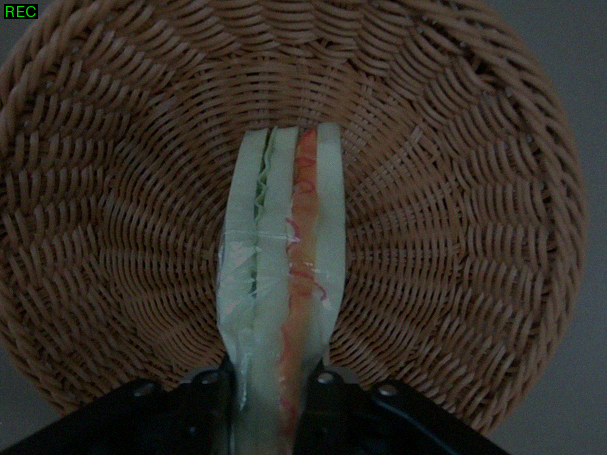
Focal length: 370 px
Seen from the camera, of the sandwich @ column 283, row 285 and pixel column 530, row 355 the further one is pixel column 530, row 355.
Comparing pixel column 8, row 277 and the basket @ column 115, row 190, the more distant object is the basket @ column 115, row 190.
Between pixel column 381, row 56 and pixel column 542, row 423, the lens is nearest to pixel column 381, row 56.
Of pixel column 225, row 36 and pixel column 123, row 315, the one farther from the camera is pixel column 123, row 315.
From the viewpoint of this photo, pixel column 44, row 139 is 18 centimeters away.
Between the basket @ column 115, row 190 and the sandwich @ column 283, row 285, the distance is 13 centimeters.
